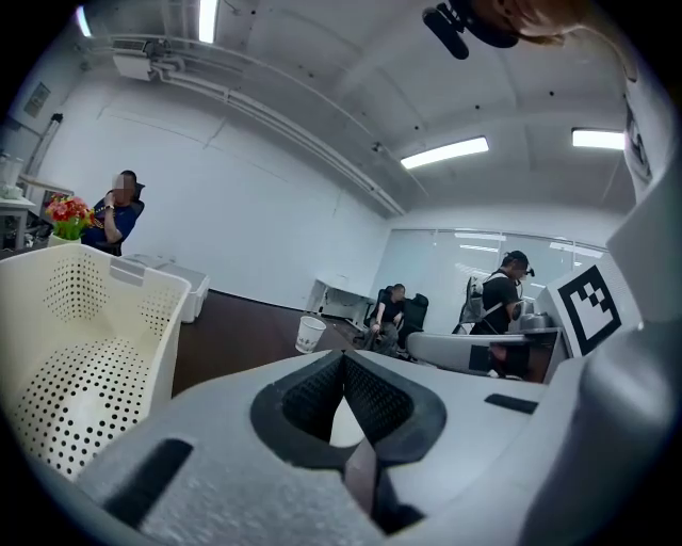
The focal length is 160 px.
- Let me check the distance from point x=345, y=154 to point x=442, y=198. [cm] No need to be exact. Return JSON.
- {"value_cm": 203}
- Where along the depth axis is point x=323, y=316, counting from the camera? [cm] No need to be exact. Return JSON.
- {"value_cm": 316}
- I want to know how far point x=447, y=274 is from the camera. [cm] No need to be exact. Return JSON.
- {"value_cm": 225}
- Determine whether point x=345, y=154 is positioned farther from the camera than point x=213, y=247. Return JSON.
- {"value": true}
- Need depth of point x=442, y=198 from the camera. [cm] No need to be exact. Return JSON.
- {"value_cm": 261}
